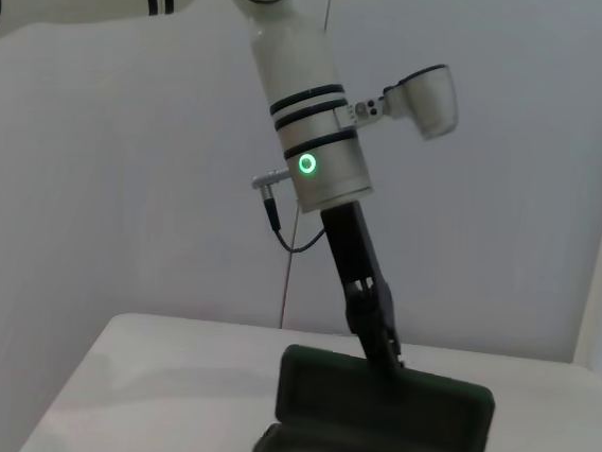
Distance of pixel <31, 175> from the lens? A rough figure will do. Reply in plain English.
That's 715 mm.
Report the depth value at pixel <530, 208>. A rough figure will do. Reply in plain English.
Around 778 mm.
Give me the range from the camera to pixel <50, 93>. A rough figure will do. Reply in plain English.
697 mm, roughly.
please estimate depth for pixel <175, 151>
A rough figure will do. Reply in plain English.
Roughly 722 mm.
Range to pixel <0, 428>? A rough figure will do. Reply in plain English.
Somewhere near 777 mm.
